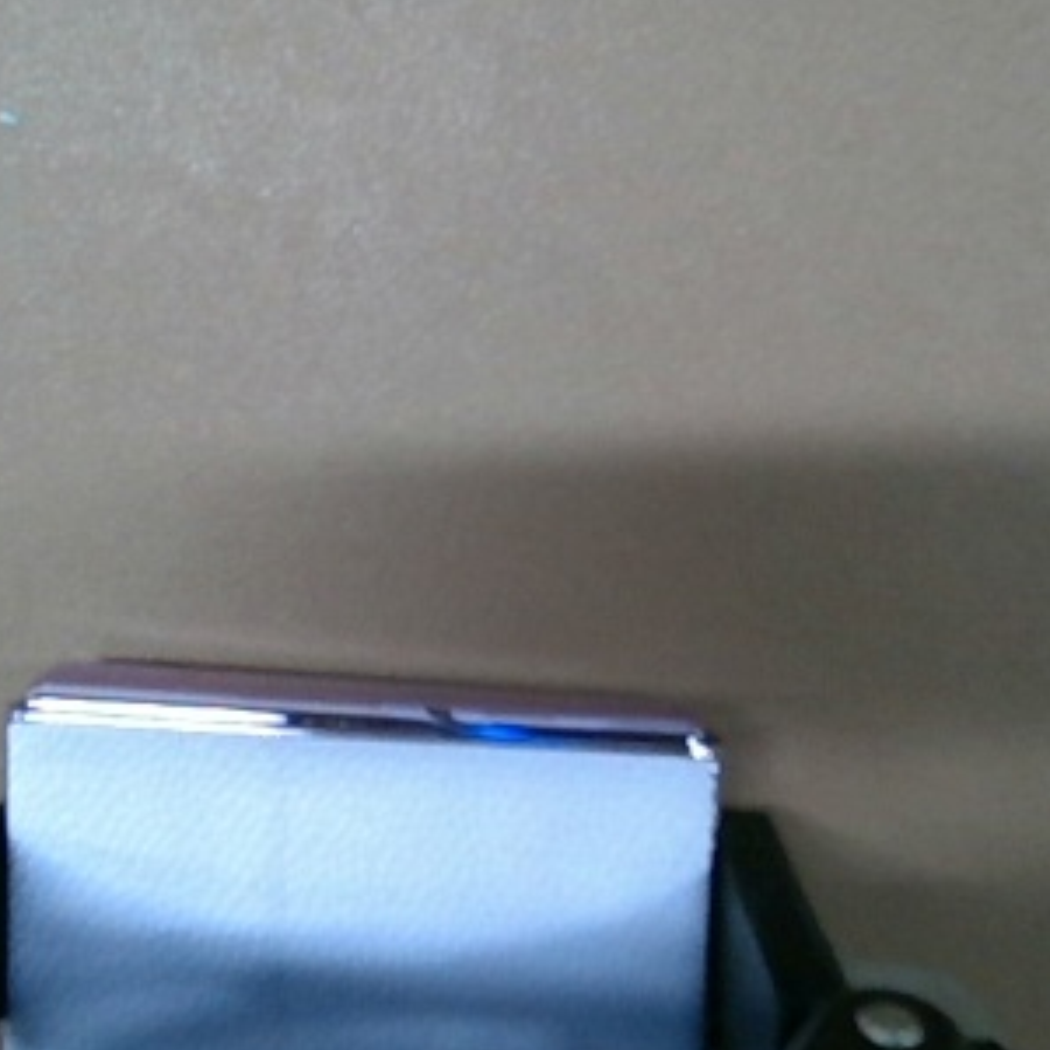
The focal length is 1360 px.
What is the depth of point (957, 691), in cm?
14.8
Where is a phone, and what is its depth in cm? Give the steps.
Pixel: (362, 939)
Edge pixels: (13, 932), (706, 938)
Size in the image = √((706 - 13)² + (938 - 932)²) = 693 px
Physical size ≈ 7.1 cm
Distance = focal length · physical size / size in the image = 1360 · 7.1 / 693 = 13.9 cm
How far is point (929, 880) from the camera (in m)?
0.149
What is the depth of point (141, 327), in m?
0.156
